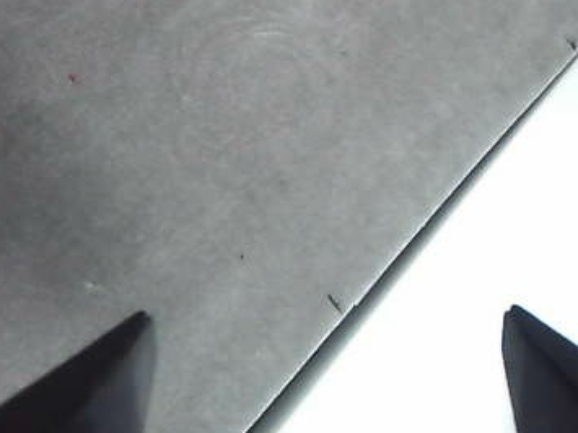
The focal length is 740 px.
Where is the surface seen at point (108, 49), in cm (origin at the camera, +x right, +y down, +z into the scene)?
(-7.3, -6.7, 29.9)

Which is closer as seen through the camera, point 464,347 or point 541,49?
point 464,347

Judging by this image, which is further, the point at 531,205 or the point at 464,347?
the point at 531,205

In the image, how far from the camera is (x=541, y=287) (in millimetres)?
366

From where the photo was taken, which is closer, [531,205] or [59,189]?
[59,189]

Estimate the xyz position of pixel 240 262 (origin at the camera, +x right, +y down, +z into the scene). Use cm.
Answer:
(-2.0, 1.9, 30.4)

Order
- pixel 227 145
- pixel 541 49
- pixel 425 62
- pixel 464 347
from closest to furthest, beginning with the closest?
pixel 227 145
pixel 464 347
pixel 425 62
pixel 541 49

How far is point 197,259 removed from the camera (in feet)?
0.976

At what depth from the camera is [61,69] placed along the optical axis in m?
0.289

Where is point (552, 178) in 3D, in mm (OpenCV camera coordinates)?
(140, -20, 385)

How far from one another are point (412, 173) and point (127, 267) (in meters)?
0.141

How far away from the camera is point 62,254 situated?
0.909 ft

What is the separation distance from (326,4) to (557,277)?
180mm

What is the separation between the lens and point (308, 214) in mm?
321

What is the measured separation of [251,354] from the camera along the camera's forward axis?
0.299 metres

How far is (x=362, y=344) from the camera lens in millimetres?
320

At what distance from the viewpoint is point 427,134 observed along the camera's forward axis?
0.357 m

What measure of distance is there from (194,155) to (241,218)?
0.033 metres

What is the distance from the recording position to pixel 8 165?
275 mm

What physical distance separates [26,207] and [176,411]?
0.092 metres

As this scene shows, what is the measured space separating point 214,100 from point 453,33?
0.142 meters

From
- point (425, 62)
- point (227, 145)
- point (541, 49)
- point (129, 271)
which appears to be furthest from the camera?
point (541, 49)

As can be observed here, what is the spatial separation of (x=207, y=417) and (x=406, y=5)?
8.62 inches
